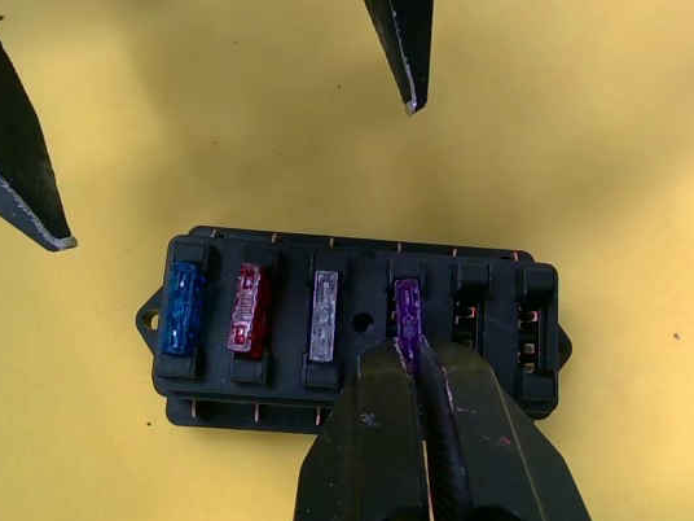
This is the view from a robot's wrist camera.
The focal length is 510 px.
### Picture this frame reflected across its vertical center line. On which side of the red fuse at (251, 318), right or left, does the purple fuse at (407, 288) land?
left

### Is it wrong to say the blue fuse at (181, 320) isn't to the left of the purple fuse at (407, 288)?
yes

